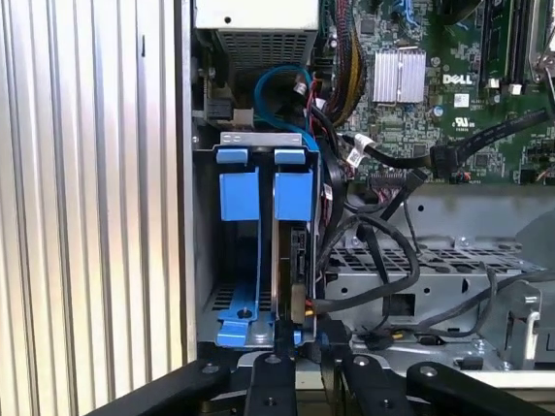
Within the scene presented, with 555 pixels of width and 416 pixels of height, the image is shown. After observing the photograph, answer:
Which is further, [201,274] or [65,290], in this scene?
[65,290]

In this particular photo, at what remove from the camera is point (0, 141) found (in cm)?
35.2

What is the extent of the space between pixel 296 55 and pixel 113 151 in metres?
0.21

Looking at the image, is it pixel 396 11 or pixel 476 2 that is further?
pixel 396 11

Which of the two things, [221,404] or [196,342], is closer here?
[221,404]

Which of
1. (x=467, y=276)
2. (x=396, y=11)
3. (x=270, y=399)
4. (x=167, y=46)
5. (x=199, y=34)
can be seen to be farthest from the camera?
(x=167, y=46)

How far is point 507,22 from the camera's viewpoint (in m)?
0.31

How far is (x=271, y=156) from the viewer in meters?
0.22

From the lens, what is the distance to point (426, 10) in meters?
0.33

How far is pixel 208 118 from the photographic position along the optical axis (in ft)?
0.73

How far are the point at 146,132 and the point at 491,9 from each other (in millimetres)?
318

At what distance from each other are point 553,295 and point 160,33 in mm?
390

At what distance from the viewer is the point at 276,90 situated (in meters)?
0.28

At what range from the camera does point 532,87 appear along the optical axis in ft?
1.12

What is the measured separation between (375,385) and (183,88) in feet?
0.52

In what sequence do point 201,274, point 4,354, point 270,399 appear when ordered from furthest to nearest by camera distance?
point 4,354
point 201,274
point 270,399

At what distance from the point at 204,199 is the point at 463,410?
7.12 inches

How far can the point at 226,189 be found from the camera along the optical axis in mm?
210

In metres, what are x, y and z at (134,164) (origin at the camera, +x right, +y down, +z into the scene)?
(-0.135, -0.041, 0.360)

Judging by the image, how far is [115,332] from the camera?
378 mm

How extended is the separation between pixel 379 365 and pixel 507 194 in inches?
12.66

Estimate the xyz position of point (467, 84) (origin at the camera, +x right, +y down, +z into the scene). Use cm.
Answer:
(16.8, -10.9, 34.0)

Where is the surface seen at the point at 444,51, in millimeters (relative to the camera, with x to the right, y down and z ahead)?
(146, -136, 336)
